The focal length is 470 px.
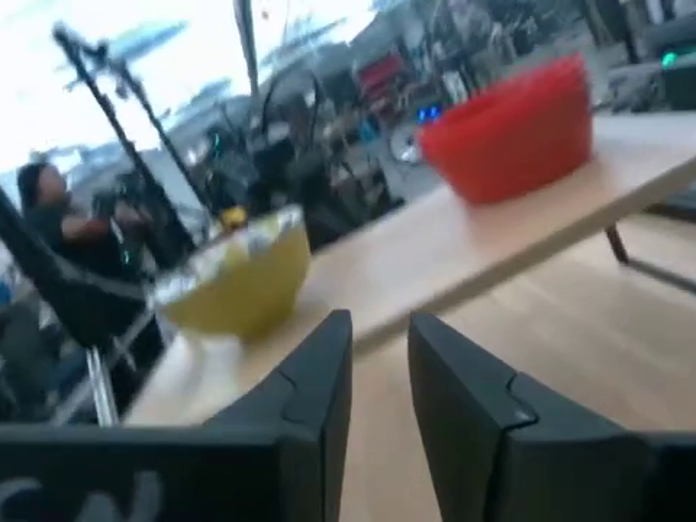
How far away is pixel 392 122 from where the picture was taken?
9.497ft

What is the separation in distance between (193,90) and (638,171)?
2.997 m

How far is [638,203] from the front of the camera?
24.9 cm

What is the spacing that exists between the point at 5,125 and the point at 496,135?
3.342 meters

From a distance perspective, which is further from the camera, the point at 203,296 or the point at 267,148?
the point at 267,148

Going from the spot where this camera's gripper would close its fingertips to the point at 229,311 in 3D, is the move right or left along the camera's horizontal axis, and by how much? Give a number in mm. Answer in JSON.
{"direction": "left", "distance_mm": 85}

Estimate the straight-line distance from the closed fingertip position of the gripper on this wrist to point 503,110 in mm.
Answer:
232

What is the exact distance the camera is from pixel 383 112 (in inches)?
113.33

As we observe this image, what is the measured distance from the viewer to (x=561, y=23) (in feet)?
9.167

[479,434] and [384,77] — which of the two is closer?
[479,434]

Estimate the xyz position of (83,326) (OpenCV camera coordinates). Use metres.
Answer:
(-0.370, 0.092, 0.646)

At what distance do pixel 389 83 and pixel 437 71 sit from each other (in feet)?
0.977

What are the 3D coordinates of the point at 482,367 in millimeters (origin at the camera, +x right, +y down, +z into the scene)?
(21, 17, 75)

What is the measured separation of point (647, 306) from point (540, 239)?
7.83 inches

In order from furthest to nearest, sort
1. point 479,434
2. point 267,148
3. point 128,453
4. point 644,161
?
point 267,148, point 644,161, point 479,434, point 128,453

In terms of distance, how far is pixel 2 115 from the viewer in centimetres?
273.9

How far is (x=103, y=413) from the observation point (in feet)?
1.994

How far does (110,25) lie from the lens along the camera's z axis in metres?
2.738

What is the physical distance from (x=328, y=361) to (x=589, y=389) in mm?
320

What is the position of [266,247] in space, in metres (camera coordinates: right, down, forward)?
(-0.053, -0.009, 0.300)

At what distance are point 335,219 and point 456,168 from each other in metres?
0.280

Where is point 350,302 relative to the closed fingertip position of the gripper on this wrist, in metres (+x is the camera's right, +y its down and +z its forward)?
(-0.008, 0.007, 0.185)

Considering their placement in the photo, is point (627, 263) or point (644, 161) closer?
point (644, 161)

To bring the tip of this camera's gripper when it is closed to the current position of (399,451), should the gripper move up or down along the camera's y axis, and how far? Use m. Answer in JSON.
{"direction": "down", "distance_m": 0.131}

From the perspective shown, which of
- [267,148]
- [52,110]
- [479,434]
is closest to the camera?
[479,434]

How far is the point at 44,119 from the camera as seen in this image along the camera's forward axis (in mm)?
2779

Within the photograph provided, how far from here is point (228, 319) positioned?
30.4cm
